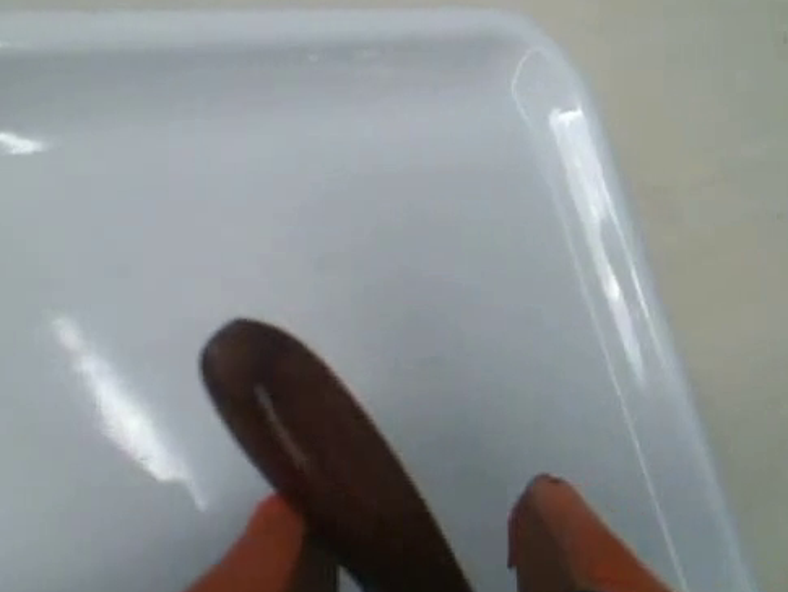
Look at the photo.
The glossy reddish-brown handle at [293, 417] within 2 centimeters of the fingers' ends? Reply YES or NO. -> NO.
